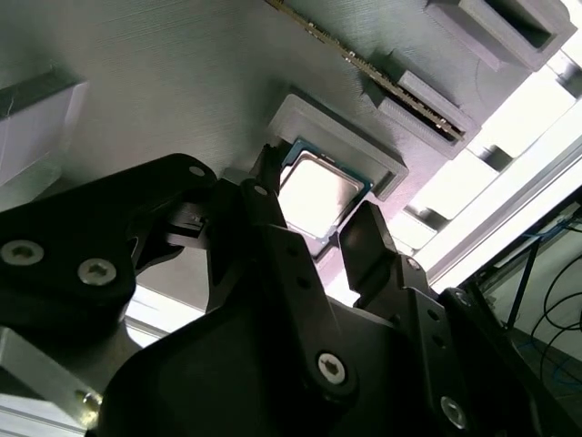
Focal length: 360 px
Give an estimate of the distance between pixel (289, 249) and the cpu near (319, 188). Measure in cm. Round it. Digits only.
6
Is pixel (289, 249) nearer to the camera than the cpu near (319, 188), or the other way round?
pixel (289, 249)
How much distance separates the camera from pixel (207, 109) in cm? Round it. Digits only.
14
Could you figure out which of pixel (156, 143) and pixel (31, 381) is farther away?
pixel (156, 143)
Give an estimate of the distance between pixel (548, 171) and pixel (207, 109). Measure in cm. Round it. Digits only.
16
